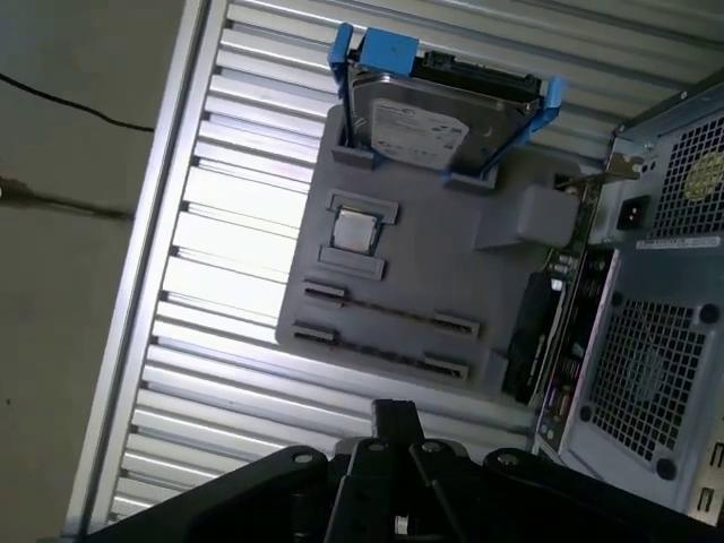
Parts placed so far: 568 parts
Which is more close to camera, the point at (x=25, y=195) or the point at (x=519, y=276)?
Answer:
point at (x=519, y=276)
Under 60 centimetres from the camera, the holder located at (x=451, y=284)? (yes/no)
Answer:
yes
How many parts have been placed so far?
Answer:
So far, 568 parts have been placed.
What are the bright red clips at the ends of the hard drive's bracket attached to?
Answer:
The clips are blue, not red.
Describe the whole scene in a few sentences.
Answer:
A grey plate with several holders sits on a ribbed metal surface, carrying computer parts that include a hard drive in a blue-ended bracket and a small square chip. A metal computer case with mesh vents stands on the right. Black gripper parts reach in from the bottom edge.
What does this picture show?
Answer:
It shows a robot gripper's view of computer parts laid out on a grey fixture beside a metal computer case.
